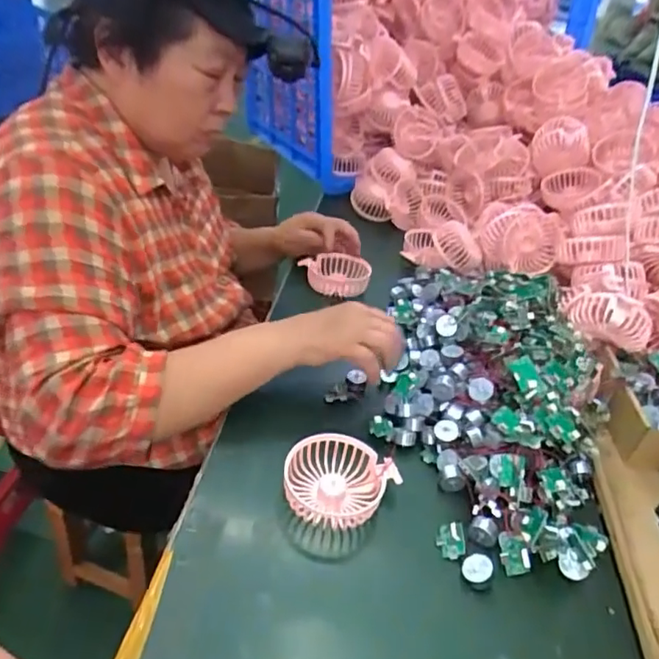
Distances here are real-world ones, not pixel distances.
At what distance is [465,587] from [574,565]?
0.305 feet

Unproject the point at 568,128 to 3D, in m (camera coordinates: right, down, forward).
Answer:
(0.374, -0.315, 0.882)

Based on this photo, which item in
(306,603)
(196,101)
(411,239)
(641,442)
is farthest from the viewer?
(411,239)

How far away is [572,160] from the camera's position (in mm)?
923

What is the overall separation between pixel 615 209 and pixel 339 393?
0.468 meters

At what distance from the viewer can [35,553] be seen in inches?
45.91

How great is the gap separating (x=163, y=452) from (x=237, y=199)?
0.662 metres

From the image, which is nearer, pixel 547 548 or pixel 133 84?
pixel 547 548

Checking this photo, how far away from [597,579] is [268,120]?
3.707 ft

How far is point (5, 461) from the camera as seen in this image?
126.5 cm

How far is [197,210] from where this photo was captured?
0.806 meters

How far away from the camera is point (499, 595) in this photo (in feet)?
1.523

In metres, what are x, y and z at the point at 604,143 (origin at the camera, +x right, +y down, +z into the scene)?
(0.431, -0.291, 0.879)

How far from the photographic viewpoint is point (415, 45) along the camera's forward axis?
1068mm

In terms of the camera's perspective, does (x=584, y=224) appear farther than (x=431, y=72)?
No

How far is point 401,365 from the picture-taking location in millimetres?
643

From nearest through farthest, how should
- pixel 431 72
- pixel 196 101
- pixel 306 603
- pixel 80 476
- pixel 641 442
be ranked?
pixel 306 603 < pixel 641 442 < pixel 196 101 < pixel 80 476 < pixel 431 72

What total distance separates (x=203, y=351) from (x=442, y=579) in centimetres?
29.8

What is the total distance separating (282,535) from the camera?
47.3 centimetres

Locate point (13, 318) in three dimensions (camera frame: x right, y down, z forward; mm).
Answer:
(-286, -10, 510)

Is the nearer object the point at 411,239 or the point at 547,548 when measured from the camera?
the point at 547,548

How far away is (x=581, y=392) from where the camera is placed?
598 mm

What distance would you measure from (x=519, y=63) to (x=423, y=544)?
89.1 centimetres
